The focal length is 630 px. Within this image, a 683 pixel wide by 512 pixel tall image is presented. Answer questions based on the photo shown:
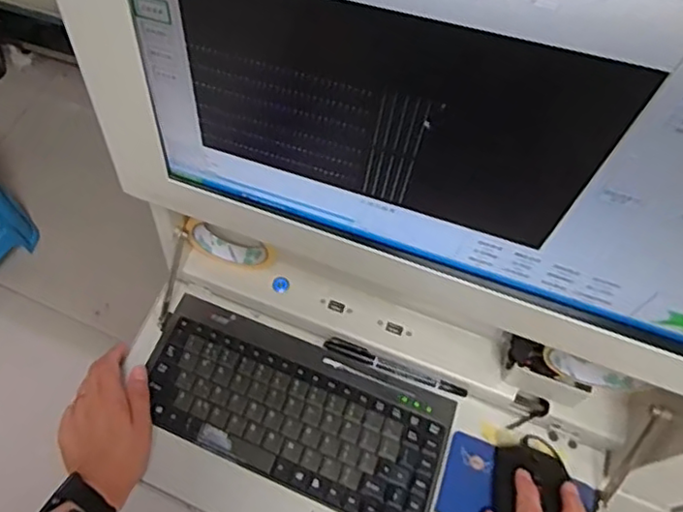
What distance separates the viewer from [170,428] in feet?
1.958

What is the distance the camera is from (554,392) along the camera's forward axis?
0.636 m

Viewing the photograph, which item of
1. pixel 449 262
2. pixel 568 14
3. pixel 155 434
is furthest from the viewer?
pixel 155 434

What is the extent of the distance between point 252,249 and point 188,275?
0.078 metres

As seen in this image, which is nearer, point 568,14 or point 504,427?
point 568,14

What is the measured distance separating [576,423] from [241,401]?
30.9 cm

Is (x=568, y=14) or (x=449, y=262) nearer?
(x=568, y=14)

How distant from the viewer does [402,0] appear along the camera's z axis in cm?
26.4

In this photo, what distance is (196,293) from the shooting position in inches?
26.55

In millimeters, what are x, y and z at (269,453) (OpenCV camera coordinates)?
(-71, 187, 604)

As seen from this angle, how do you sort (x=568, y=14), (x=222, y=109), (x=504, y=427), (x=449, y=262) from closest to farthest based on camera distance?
(x=568, y=14)
(x=222, y=109)
(x=449, y=262)
(x=504, y=427)

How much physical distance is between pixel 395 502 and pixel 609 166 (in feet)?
1.303

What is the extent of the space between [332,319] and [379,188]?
303 millimetres

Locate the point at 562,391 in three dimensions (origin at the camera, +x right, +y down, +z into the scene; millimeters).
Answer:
(194, 122, 633)

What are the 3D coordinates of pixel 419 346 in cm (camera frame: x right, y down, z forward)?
(7.1, 8.9, 65.3)

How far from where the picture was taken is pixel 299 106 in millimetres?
356

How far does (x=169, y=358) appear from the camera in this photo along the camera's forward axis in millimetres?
632

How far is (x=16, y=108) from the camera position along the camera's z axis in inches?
75.04

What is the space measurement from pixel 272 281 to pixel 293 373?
3.76 inches

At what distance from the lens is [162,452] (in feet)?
1.927

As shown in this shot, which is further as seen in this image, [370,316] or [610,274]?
[370,316]

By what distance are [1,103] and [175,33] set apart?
194.2cm

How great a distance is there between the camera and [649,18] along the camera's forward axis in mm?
244
